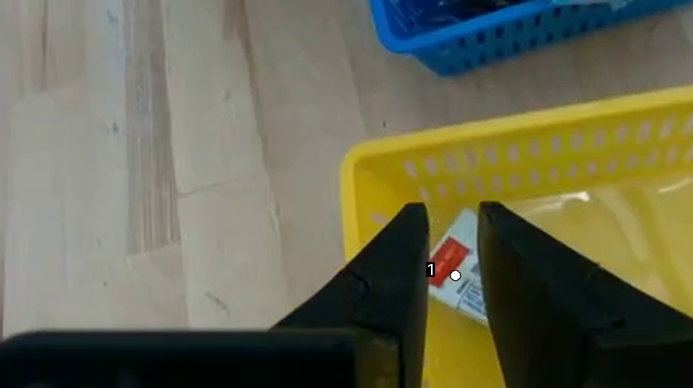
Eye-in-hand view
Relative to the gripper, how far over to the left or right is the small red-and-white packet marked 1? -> 0.010 m to the right.
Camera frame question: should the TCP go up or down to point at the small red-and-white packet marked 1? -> Down.
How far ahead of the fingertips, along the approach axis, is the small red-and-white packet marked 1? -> About 0.064 m.
